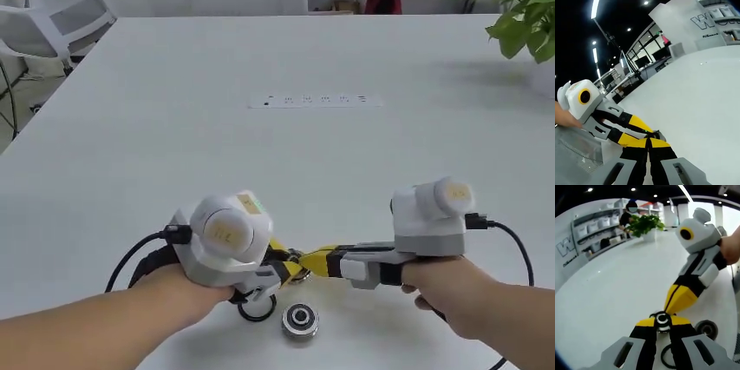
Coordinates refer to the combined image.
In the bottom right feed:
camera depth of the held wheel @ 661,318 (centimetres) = 12
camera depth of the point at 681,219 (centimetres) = 376
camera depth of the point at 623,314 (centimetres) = 16
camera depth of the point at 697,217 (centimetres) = 9
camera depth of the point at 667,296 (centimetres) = 13
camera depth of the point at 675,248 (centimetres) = 43
